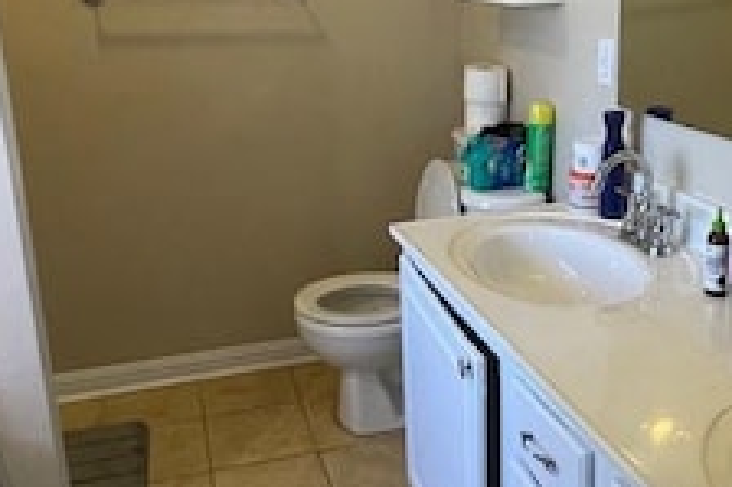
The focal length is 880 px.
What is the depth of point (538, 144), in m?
2.270
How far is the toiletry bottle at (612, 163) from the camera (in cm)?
193.7
